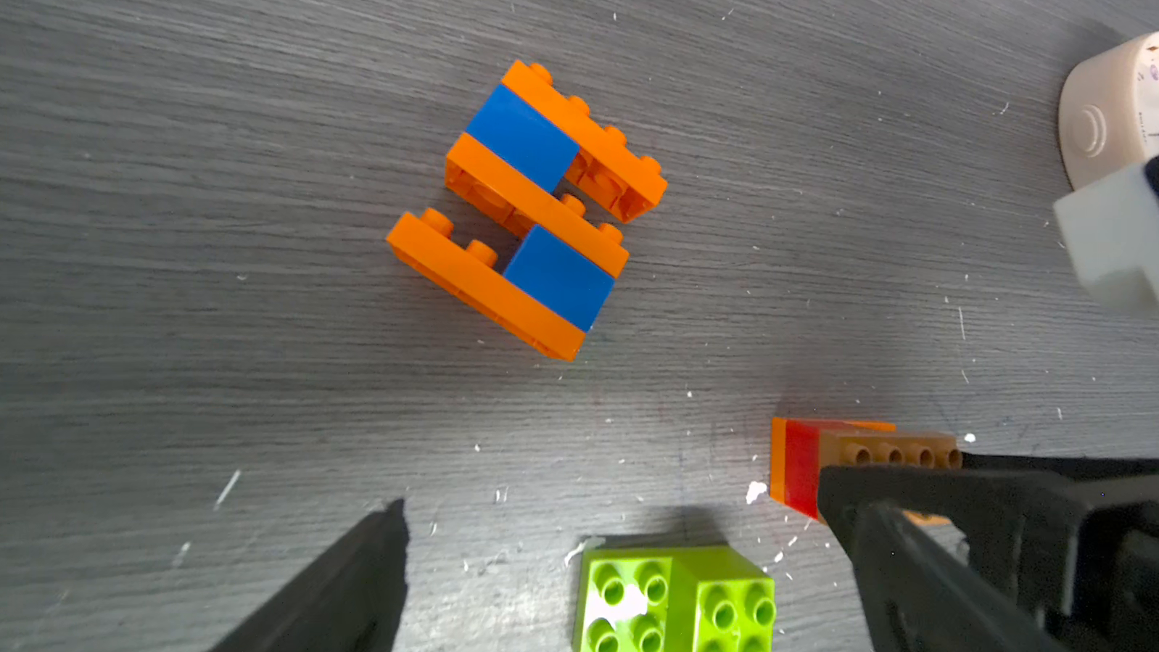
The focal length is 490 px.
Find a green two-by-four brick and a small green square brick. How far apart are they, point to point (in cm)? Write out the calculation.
Green two-by-four brick: at (676, 603), depth: about 17.2 cm
Small green square brick: at (622, 603), depth: about 17.1 cm
Gap in the image plane: about 1.9 cm
Depth gap = 17.2 - 17.1 = 0.1 cm
Straight-line distance = sqrt(gap in the image plane^2 + depth gap^2) = sqrt(1.9^2 + 0.1^2) = 1.9 cm
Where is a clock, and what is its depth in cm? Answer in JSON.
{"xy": [1140, 98], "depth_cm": 30.0}
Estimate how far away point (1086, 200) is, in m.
0.120
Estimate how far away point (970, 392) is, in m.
0.264
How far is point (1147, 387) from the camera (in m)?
0.332
